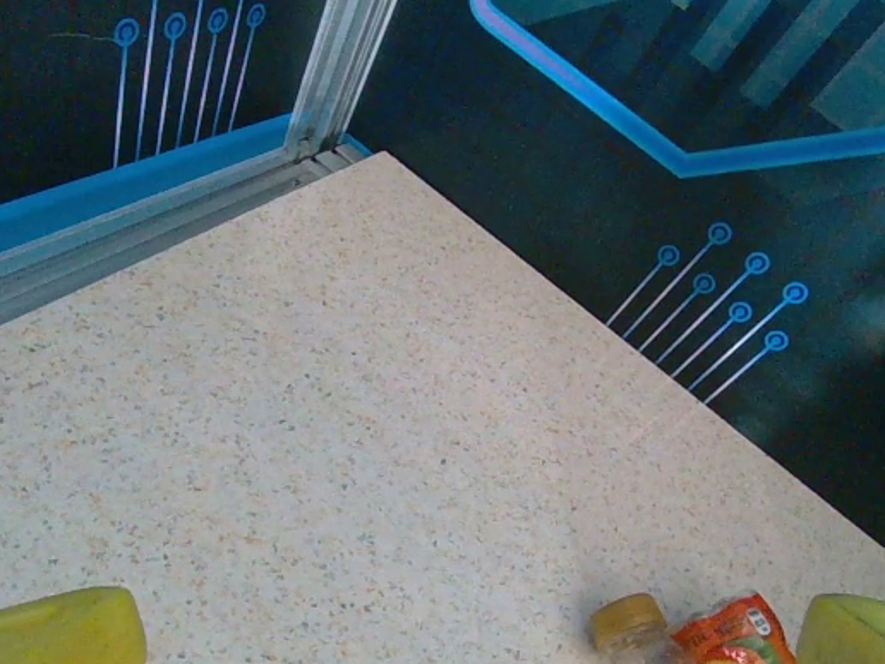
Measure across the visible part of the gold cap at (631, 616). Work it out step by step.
Physical size: about 3.9 cm
Edges: (590, 632), (658, 606)
Apparent size = sqrt((658 - 590)^2 + (632 - 606)^2) = 73 px
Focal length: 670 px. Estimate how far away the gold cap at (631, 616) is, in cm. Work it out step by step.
Distance from the camera = focal length * physical size / apparent size = 670 * 3.9 / 73 = 35.8 cm
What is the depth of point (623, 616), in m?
0.355
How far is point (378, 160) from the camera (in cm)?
59.2
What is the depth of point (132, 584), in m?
0.294
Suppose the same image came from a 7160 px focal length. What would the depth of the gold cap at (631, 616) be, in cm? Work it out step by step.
Distance from the camera = focal length * physical size / apparent size = 7160 * 3.9 / 73 = 382.5 cm
